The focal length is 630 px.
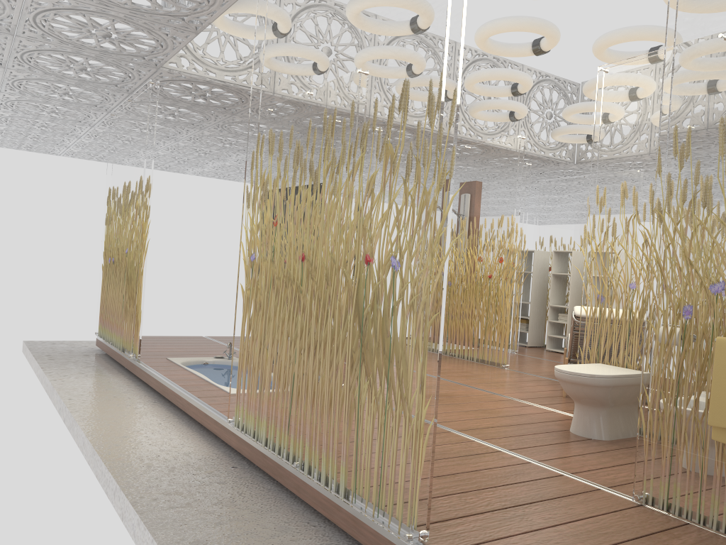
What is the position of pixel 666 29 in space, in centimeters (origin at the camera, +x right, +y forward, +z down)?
(139, 287, -111)

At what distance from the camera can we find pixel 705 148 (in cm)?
269

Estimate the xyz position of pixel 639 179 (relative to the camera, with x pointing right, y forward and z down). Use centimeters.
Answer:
(191, 433, -64)

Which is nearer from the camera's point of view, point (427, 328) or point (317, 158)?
point (427, 328)

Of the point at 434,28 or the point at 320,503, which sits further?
the point at 320,503

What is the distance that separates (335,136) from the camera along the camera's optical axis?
285 centimetres

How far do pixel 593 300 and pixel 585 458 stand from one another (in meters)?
1.38

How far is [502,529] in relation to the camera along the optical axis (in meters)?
2.46

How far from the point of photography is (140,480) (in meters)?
3.17

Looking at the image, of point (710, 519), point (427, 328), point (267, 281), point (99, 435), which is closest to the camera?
point (427, 328)

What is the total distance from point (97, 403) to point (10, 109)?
18.2 feet

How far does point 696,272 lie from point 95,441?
3.39 metres

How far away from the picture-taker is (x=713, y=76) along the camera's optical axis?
2.68 metres

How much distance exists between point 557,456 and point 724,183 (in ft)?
5.74

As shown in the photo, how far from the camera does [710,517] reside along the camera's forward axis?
258 centimetres

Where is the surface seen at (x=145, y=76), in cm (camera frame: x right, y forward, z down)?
(-221, 640, -200)

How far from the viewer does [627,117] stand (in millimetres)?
4434

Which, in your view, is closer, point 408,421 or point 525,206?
point 408,421

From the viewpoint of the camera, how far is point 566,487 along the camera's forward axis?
302 cm

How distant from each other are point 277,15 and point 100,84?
13.8 feet

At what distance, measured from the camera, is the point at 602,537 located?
2.45 meters

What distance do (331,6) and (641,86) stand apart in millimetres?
2508

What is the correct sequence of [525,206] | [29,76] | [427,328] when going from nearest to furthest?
[427,328], [29,76], [525,206]
